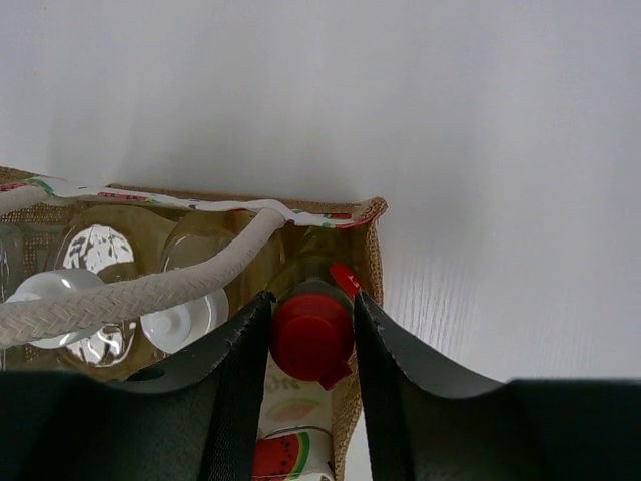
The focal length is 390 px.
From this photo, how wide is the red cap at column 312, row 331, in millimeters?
26
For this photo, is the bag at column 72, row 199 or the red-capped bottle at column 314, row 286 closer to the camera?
red-capped bottle
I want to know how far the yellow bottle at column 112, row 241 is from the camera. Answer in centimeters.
18.1
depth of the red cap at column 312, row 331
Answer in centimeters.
12.3
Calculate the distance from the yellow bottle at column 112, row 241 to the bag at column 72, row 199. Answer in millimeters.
26
